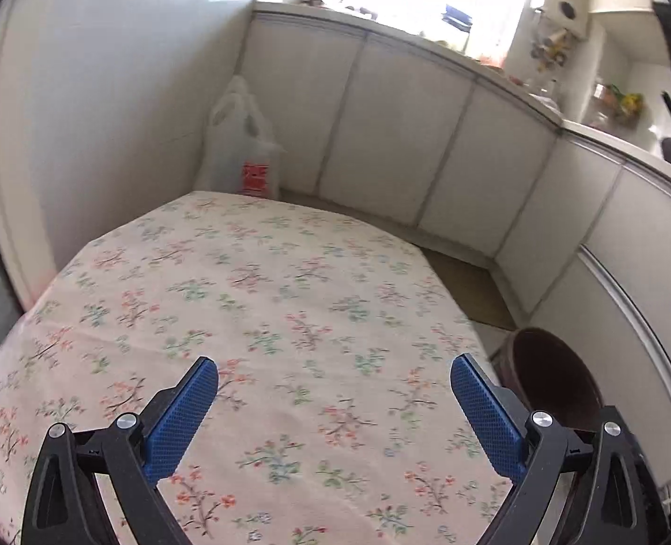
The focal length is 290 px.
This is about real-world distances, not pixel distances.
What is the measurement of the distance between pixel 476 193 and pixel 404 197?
0.287 m

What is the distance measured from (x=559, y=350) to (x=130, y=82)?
0.987 m

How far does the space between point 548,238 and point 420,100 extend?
0.649m

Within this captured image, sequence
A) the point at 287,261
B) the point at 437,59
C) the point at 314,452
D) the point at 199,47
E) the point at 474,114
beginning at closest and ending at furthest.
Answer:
the point at 314,452
the point at 287,261
the point at 199,47
the point at 437,59
the point at 474,114

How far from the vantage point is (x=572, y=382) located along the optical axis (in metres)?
0.379

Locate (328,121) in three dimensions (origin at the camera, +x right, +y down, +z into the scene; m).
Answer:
(-0.024, -0.516, 0.894)

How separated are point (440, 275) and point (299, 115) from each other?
0.780 metres

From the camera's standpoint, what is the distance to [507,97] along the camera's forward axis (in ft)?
2.499

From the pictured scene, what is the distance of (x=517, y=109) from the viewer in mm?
778

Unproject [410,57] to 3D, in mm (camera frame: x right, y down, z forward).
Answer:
(245, -712, 741)

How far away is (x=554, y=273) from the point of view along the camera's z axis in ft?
2.493

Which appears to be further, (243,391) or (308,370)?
(308,370)

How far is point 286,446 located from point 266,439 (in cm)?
1.8

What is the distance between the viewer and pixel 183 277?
33.4cm

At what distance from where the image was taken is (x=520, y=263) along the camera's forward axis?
3.151 feet

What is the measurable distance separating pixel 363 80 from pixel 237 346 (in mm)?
902

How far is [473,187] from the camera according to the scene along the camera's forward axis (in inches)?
38.59

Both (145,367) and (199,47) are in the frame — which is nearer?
(145,367)

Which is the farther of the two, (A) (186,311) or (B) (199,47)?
(B) (199,47)

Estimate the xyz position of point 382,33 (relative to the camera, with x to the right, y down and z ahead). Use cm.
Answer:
(15.4, -77.9, 69.7)

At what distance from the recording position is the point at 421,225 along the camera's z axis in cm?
110.5

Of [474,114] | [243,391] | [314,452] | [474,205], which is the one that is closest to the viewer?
[314,452]

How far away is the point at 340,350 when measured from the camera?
0.317 meters
